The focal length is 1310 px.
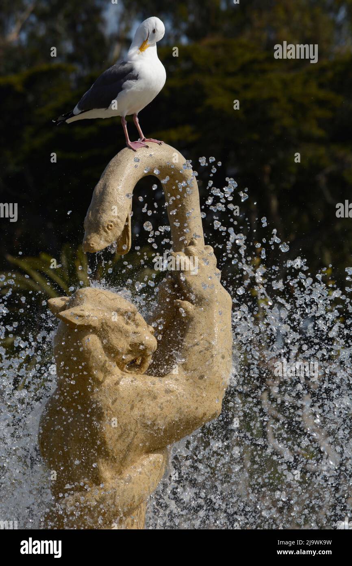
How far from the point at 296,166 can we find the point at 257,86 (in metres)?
1.56

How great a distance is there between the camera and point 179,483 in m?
8.60

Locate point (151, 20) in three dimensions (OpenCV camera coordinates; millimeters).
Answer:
(-119, -1269, 6344)

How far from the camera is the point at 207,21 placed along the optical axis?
26906mm

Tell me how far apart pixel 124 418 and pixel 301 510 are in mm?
4094

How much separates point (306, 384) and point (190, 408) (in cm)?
707

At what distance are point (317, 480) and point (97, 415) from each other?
3.99 meters

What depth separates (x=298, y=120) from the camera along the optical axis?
69.1ft

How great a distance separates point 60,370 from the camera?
17.6 ft

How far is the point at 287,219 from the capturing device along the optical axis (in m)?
20.5

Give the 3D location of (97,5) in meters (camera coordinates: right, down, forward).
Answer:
(-1.79, -6.33, 29.98)

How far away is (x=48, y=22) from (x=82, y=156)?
10.2 metres

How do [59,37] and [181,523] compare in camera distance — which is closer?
[181,523]

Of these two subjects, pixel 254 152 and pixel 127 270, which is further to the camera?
pixel 254 152

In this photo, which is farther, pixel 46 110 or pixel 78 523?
pixel 46 110

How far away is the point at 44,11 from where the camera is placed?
30641 millimetres

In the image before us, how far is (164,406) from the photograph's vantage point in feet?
18.4

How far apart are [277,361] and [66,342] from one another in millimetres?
6574

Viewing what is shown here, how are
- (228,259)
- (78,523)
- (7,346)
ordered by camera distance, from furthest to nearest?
(228,259) → (7,346) → (78,523)

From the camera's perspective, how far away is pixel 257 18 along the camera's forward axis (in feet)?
84.4

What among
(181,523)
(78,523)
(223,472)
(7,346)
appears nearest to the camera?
(78,523)

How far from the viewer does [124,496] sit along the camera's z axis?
17.7ft

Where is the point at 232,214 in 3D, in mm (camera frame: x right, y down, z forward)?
(876, -1066, 20406)
